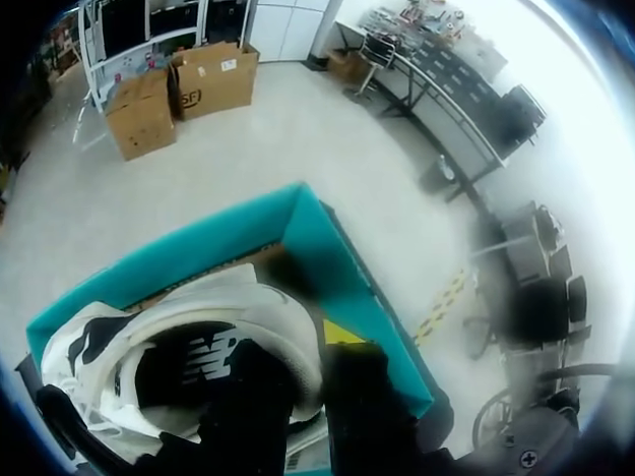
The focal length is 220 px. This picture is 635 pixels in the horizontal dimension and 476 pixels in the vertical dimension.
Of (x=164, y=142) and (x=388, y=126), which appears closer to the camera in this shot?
(x=164, y=142)

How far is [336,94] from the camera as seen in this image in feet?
6.22

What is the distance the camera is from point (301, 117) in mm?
1584

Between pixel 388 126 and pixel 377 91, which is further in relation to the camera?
pixel 377 91

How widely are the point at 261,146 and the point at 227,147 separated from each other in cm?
24.1

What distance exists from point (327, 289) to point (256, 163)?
48.74 inches

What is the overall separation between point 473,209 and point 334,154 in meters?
1.74

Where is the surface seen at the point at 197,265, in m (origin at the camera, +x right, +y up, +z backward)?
(-0.147, -0.034, -0.233)

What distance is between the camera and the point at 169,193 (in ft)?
3.41

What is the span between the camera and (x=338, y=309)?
0.26 m

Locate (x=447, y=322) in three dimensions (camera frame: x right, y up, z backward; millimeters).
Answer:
(992, -637, -1320)

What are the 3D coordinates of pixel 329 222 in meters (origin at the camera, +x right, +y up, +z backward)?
(0.011, 0.015, -0.200)

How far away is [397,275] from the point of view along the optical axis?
1320 mm

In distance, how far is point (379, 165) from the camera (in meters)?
1.64

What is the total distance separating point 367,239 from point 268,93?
1564 millimetres

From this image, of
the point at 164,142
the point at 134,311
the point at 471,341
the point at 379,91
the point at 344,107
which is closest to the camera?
the point at 134,311

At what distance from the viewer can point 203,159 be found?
46.77 inches

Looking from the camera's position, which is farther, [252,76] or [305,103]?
[305,103]

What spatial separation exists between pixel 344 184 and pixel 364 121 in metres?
0.89

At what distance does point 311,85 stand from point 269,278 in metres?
2.25

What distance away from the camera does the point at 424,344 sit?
47.24 inches

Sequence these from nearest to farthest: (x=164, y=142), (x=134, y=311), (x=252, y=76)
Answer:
(x=134, y=311) → (x=164, y=142) → (x=252, y=76)

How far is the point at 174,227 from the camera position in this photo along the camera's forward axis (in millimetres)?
988
